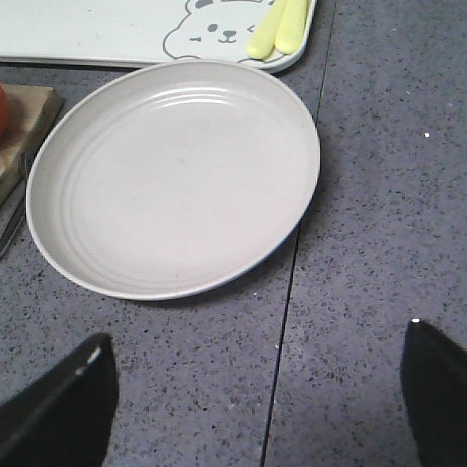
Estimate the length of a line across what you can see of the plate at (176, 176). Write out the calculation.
True size ≈ 19.0 cm
Opposite edges: (38, 247), (308, 112)
Apparent size = sqrt((308 - 38)^2 + (247 - 112)^2) = 302 px
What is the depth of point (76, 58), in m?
0.425
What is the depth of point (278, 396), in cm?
25.8
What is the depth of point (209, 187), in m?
0.338
